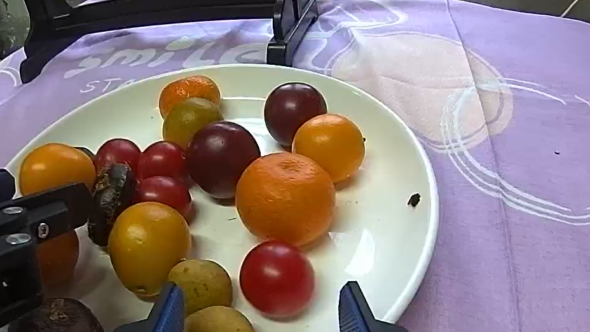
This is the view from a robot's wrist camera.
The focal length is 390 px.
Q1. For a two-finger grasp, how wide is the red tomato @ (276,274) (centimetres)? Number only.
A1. 3.1

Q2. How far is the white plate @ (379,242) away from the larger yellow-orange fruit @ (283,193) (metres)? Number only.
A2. 0.052

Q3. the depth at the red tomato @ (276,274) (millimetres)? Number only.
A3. 146

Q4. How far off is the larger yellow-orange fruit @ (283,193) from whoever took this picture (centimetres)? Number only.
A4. 16.6

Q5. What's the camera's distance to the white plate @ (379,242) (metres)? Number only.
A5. 0.176

